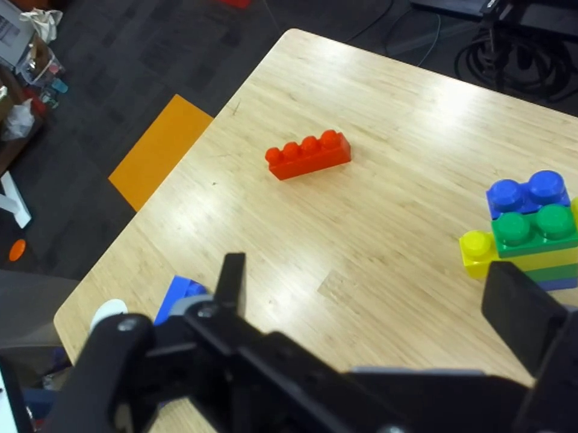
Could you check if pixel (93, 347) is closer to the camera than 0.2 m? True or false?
True
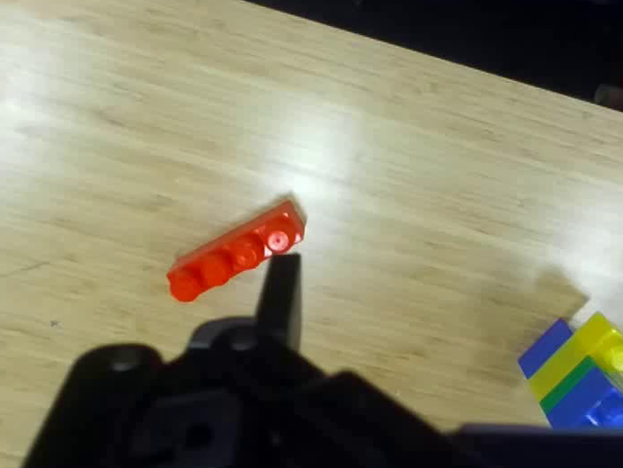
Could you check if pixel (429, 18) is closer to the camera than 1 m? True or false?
False
